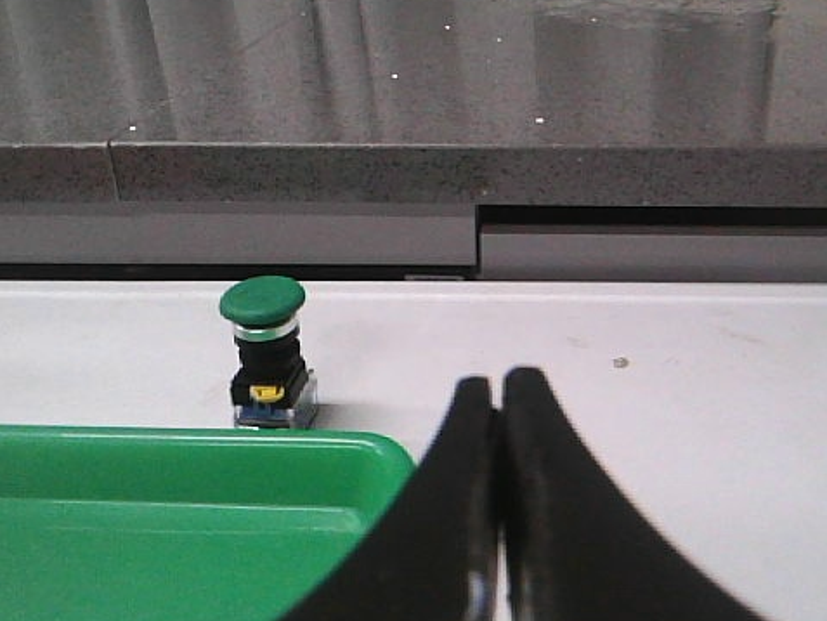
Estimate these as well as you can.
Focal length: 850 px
From the camera's view, is it false that the green button near x=264, y=300 is to the right of the gripper? Yes.
Would the green button near x=264, y=300 survive a crop that discards everything to the left of the gripper? No.
